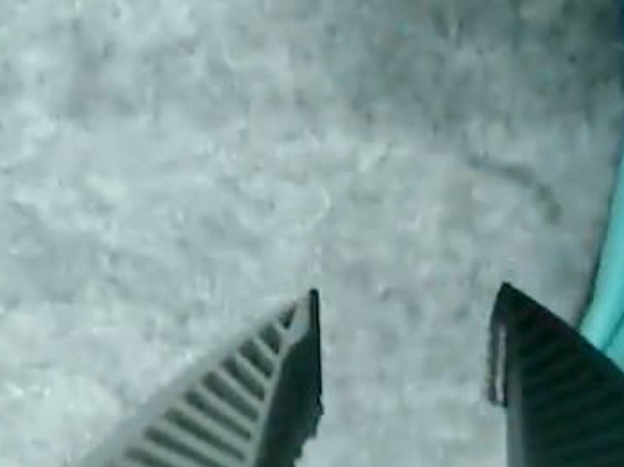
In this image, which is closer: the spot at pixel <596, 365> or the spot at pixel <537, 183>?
the spot at pixel <596, 365>
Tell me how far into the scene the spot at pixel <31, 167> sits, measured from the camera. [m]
around 0.169 metres
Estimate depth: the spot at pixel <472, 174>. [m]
around 0.164 metres
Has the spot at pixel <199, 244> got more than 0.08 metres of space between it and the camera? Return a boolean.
true
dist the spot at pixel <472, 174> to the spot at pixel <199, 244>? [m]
around 0.060 metres
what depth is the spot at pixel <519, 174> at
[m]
around 0.164 metres
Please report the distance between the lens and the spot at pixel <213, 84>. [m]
around 0.159 metres
